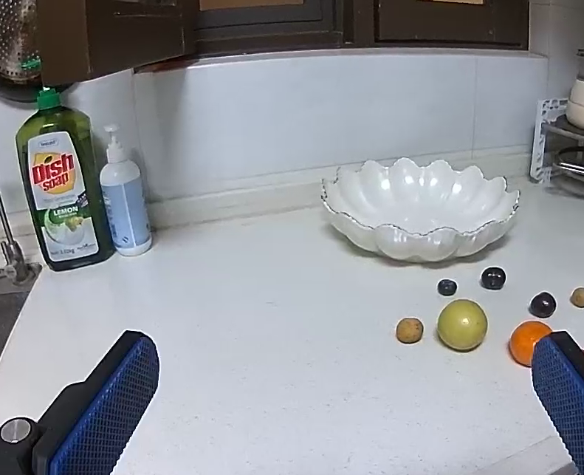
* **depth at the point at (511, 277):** 51.7 cm
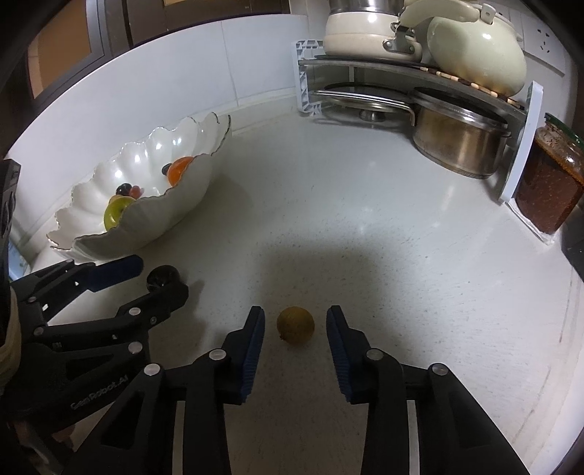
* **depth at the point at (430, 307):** 13.4 cm
